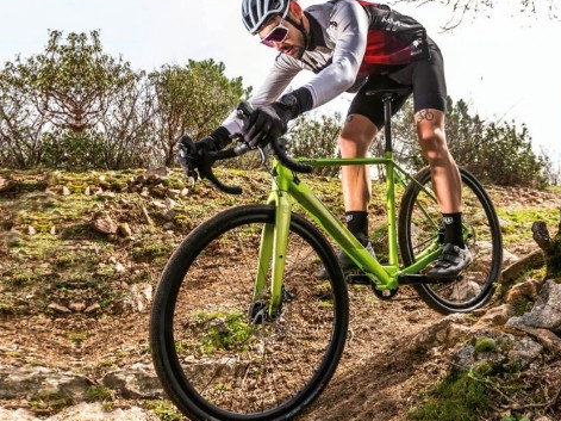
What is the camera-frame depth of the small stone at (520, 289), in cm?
400.0
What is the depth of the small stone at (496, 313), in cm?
386.6
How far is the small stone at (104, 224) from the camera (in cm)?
657.4
